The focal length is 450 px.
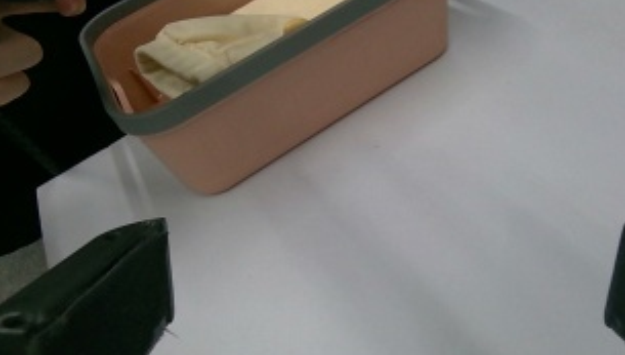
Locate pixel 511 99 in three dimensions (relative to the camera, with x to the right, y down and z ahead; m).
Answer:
(0.140, -0.055, 0.307)

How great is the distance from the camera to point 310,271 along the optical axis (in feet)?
0.886

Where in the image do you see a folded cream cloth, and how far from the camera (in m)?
(244, 25), 0.382 m

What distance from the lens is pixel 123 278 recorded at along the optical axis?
0.233ft

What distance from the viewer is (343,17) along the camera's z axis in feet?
0.963

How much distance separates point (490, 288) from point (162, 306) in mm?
191

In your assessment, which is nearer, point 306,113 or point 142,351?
point 142,351

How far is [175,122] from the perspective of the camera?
27.8 cm

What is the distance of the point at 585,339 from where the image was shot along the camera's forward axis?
19.5 cm

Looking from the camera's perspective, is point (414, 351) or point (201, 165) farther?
point (201, 165)

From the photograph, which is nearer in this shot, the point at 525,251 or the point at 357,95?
the point at 525,251

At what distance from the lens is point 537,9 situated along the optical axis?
362 mm

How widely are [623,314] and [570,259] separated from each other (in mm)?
162

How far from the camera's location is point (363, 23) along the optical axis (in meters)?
0.307

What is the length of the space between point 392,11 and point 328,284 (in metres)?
0.192

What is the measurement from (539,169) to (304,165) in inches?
6.32

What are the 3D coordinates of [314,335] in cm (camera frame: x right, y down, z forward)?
(0.1, 8.7, 24.2)

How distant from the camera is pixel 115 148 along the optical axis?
42.4cm
